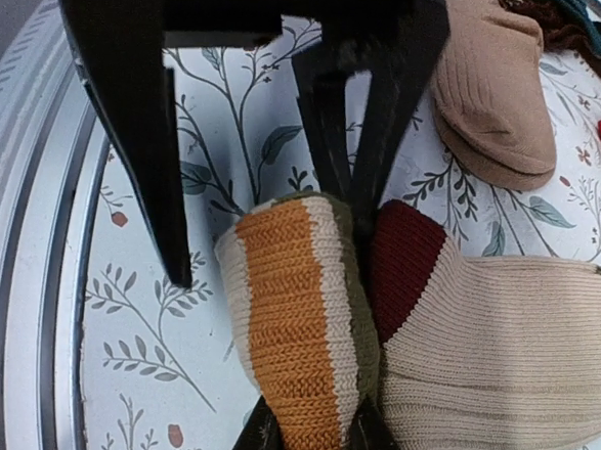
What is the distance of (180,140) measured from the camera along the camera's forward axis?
14.9cm

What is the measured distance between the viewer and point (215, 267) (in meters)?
0.126

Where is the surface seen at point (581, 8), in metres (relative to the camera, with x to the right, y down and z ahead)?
(0.235, -0.184, 0.187)

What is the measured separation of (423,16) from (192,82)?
0.125 meters

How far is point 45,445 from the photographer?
91 mm

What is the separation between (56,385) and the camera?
0.335ft

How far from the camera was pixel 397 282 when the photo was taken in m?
0.104

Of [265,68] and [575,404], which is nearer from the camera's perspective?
[575,404]

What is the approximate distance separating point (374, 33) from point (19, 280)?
6.59 inches

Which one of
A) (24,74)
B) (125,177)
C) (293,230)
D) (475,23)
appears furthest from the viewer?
(475,23)

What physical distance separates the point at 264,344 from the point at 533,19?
278 millimetres

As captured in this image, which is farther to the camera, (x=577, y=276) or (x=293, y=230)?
(x=577, y=276)

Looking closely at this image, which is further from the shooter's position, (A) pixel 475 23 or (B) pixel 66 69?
(A) pixel 475 23

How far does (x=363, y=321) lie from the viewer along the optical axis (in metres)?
0.086

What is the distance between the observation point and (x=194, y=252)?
0.420ft

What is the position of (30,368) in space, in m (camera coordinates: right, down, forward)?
(-0.109, 0.057, 0.103)

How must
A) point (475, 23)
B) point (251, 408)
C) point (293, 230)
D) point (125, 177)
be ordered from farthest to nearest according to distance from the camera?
point (475, 23) > point (125, 177) > point (251, 408) > point (293, 230)

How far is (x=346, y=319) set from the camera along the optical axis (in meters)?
0.079

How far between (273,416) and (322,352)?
0.91 inches

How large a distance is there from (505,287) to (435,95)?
97 millimetres

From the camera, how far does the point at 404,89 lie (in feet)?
0.293

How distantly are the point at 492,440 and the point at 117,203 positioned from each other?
173 mm

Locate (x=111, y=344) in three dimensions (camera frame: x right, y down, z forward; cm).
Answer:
(-7.0, 4.4, 11.1)
